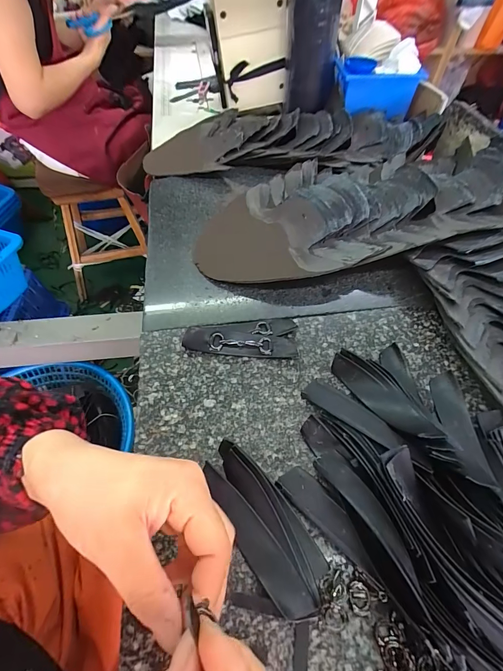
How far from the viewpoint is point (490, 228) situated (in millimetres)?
423

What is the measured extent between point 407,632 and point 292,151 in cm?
64.9

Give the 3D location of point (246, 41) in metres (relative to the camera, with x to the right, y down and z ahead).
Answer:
(-0.010, -0.580, 0.666)

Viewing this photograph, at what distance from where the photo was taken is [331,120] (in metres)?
0.613

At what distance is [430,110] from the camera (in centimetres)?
65.4

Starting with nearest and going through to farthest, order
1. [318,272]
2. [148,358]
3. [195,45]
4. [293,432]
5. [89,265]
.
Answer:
[293,432]
[148,358]
[318,272]
[195,45]
[89,265]

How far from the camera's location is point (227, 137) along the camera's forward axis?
0.636m

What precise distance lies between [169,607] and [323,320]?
0.985 feet

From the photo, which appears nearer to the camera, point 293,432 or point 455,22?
point 293,432

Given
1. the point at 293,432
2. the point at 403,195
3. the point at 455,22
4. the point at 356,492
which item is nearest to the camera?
the point at 356,492

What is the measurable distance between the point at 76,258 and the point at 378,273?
1.144 metres

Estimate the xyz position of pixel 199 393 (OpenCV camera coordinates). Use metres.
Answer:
(-0.052, 0.058, 0.330)

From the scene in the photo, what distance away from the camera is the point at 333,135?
0.599 m

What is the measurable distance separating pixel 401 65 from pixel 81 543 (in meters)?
0.824

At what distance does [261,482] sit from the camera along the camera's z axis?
0.266 metres

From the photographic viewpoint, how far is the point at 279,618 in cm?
22.9

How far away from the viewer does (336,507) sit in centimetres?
26.5

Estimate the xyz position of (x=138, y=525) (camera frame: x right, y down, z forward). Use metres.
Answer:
(-0.058, 0.097, 0.169)

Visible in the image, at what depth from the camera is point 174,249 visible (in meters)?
0.468

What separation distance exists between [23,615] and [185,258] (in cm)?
39.7

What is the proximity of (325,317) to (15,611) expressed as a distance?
402mm

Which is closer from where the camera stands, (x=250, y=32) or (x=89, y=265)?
(x=250, y=32)

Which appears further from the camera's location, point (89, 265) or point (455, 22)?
point (455, 22)
